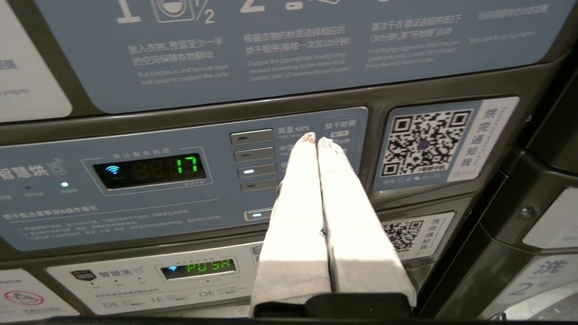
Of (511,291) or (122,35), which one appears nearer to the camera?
(122,35)

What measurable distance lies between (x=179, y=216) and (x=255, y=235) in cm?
8.4

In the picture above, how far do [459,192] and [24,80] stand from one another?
0.396m

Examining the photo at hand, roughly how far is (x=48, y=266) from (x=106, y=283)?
62 mm

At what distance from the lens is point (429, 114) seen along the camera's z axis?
247 millimetres

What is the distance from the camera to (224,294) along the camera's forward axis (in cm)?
39.7

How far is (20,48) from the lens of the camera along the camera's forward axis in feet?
0.562

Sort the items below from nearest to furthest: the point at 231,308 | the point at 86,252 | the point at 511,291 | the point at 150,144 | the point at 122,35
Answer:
1. the point at 122,35
2. the point at 150,144
3. the point at 86,252
4. the point at 231,308
5. the point at 511,291

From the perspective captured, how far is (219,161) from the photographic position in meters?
0.246

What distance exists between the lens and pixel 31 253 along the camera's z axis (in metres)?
0.293

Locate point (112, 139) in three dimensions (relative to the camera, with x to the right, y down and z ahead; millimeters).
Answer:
(-131, -19, 217)

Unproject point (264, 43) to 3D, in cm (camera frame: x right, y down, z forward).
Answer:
(-1.6, -7.8, 18.8)

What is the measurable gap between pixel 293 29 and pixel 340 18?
0.100 ft

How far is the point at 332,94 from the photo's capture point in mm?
219

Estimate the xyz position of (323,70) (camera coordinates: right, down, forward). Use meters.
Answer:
(0.023, -0.067, 0.206)

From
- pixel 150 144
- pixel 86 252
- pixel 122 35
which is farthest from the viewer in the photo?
pixel 86 252

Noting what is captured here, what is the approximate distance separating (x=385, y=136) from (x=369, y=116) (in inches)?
1.18

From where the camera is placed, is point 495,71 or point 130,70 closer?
point 130,70

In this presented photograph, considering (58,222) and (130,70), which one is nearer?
(130,70)

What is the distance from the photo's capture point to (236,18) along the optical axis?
0.177 metres

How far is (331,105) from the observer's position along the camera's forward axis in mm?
225

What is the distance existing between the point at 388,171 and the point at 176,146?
195mm

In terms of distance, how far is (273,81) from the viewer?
0.675 feet
